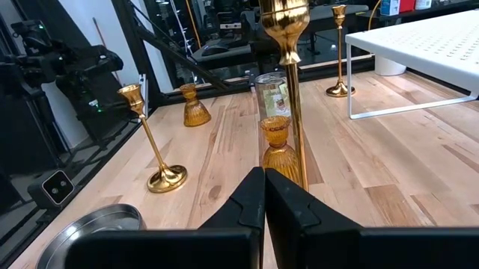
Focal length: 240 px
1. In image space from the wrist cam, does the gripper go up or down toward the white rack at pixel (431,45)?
Up
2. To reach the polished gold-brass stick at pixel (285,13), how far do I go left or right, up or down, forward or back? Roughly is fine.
Right 8mm, up 69mm and forward 26mm
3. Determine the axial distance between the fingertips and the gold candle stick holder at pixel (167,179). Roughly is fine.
244mm
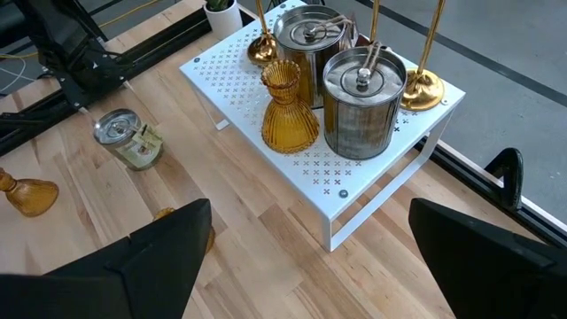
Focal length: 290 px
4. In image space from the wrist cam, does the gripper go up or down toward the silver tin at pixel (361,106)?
Up
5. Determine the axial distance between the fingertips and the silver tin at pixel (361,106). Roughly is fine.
150mm
